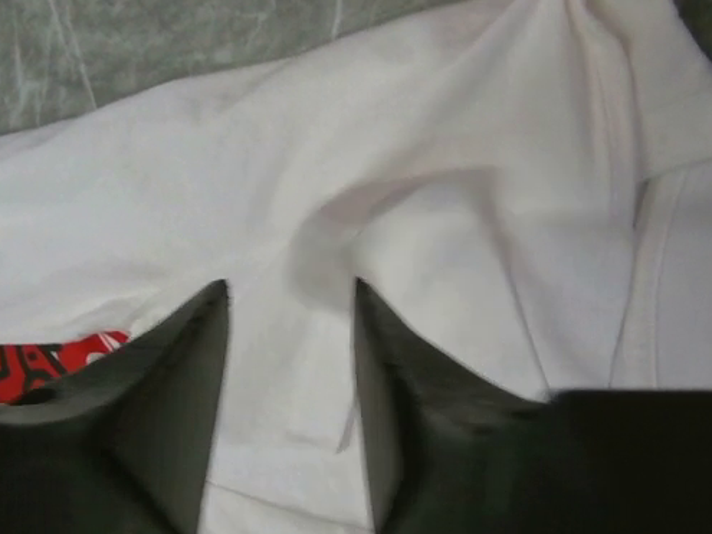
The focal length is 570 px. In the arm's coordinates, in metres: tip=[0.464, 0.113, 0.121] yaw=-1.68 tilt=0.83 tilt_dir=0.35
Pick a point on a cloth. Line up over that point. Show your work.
Cloth: at (462, 156)
Going straight down, the gripper lands at: (407, 234)
Error right in the picture ≈ 0.023 m
Error up in the picture ≈ 0.033 m
Picture right, in the arm's axes = (cos(yaw), sin(yaw)) = (cos(-1.68), sin(-1.68)) = (-0.109, -0.994)
Picture up, in the arm's axes = (-sin(yaw), cos(yaw)) = (0.994, -0.109)
Move = error right · picture right + error up · picture up = 0.023 · (-0.109, -0.994) + 0.033 · (0.994, -0.109) = (0.030, -0.026) m
Goal = tip + move = (0.464, 0.113) + (0.030, -0.026) = (0.494, 0.087) m
Distance to move = √(0.030² + (-0.026)²) = 0.040 m
Already lined up (within 0.02 m)? 0.040 ≥ 0.02, so no
